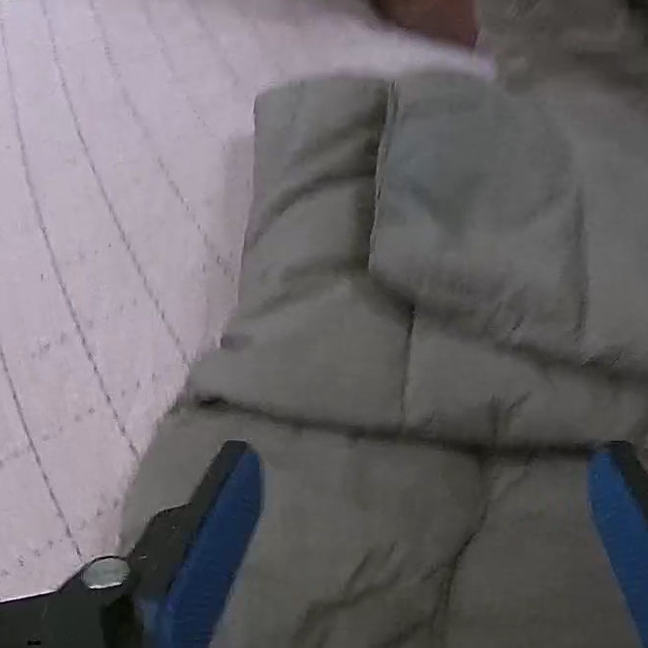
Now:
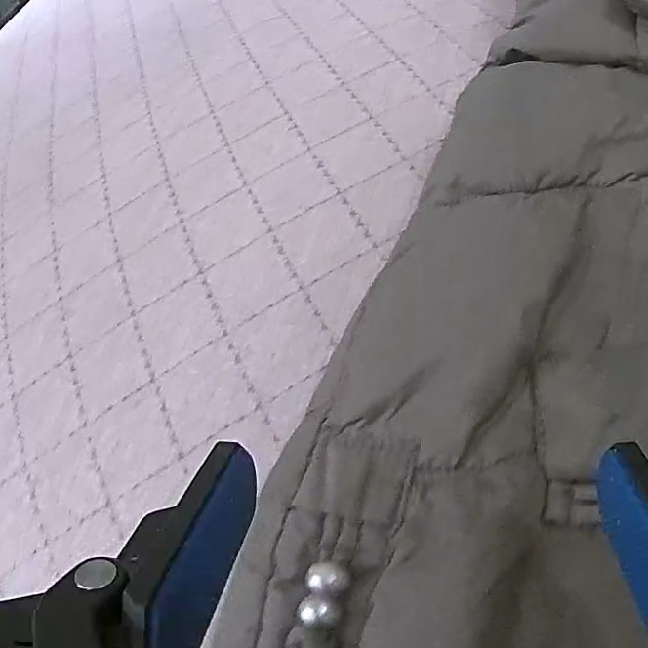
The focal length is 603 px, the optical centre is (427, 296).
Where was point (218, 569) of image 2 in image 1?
on the gripper
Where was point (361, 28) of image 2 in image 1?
[47, 254]
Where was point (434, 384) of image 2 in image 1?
out of view
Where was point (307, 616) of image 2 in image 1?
out of view
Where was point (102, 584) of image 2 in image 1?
on the gripper
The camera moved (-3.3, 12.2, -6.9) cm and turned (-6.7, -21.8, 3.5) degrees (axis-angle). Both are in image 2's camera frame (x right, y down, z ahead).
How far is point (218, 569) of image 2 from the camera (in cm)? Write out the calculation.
Same point in image 1: it moves with the camera, so can't triangulate
Depth ≈ 8.7 cm
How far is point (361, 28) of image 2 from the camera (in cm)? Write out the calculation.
Same point in image 1: (47, 254)
Lens distortion: too large to triangulate
Depth ≈ 33.8 cm
